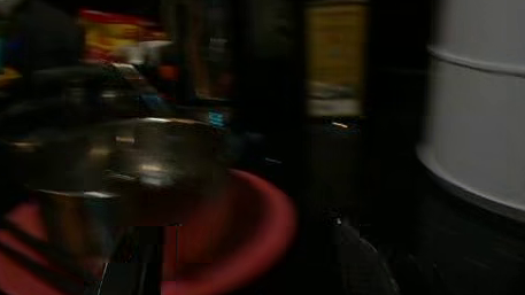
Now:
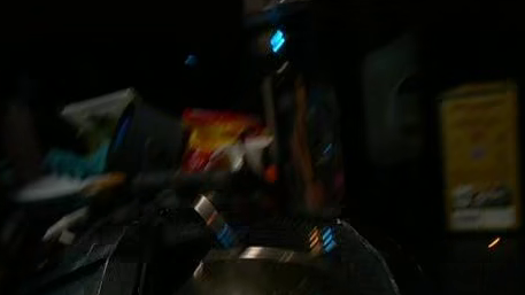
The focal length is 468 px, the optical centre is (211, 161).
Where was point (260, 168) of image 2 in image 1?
[158, 63]
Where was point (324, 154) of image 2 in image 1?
[216, 48]
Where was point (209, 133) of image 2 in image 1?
[106, 32]
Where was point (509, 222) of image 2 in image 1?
[355, 111]
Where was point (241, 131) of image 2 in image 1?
[138, 32]
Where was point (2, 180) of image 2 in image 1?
out of view
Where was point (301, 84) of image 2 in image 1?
out of view
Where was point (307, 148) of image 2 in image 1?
[202, 42]
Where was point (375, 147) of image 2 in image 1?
[257, 44]
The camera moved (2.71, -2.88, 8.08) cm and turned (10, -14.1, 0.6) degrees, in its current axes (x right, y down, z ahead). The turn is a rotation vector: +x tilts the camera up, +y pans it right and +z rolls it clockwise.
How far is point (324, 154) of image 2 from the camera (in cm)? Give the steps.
Same point in image 1: (216, 48)
Lens distortion: small
Corrected for the turn = (216, 48) rotated by (-10, 14.1, -0.6) degrees = (332, 129)
Parallax in y = 129 − 154 = -25 px
Pixels from centre = 129 − 161 = -32 px
Depth = (focal length × move down − pixels from centre × move ahead) / parallax = (468 × (-2.88) − (-32) × 8.08) / (-25) = (-1347.84 − (-258.56)) / (-25) = -1089.28 / (-25) = 43.6 cm
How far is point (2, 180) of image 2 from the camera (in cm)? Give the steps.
Same point in image 1: out of view, so can't triangulate
Depth ≈ 104.2 cm
